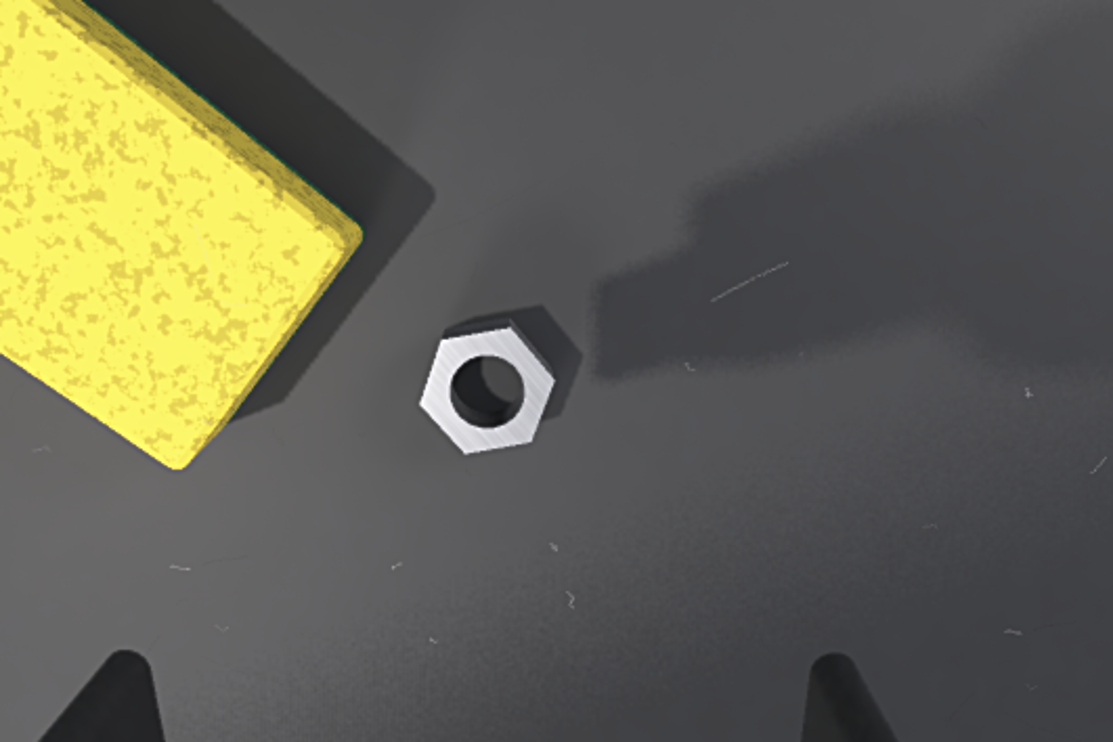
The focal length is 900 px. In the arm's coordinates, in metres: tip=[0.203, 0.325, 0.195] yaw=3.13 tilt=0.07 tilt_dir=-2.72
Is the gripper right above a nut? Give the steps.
Nut: pixel (495, 422)
Where the gripper would land: (485, 442)
Gap right in the picture ≈ 0.003 m
Gap up in the picture ≈ 0.005 m
Picture right, in the arm's axes = (cos(yaw), sin(yaw)) = (cos(3.13), sin(3.13)) = (-1.000, 0.012)
Picture up, in the arm's axes = (-sin(yaw), cos(yaw)) = (-0.012, -1.000)
Move = gap right × picture right + gap up × picture up = 0.003 × (-1.000, 0.012) + 0.005 × (-0.012, -1.000) = (-0.003, -0.005) m
New position = tip + move = (0.203, 0.325) + (-0.003, -0.005) = (0.200, 0.320) m
Length of the move = √((-0.003)² + (-0.005)²) = 0.006 m
Lined up (within 0.02 m)? 0.006 < 0.02, so yes
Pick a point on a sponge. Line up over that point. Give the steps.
Sponge: pixel (86, 208)
Where the gripper would land: (485, 442)
Gap right in the picture ≈ -0.087 m
Gap up in the picture ≈ 0.064 m
Picture right, in the arm's axes = (cos(yaw), sin(yaw)) = (cos(3.13), sin(3.13)) = (-1.000, 0.012)
Picture up, in the arm's axes = (-sin(yaw), cos(yaw)) = (-0.012, -1.000)
Move = gap right × picture right + gap up × picture up = -0.087 × (-1.000, 0.012) + 0.064 × (-0.012, -1.000) = (0.086, -0.065) m
New position = tip + move = (0.203, 0.325) + (0.086, -0.065) = (0.289, 0.260) m
Length of the move = √(0.086² + (-0.065)²) = 0.108 m
Lined up before moving (within 0.02 m)? 0.108 ≥ 0.02, so no
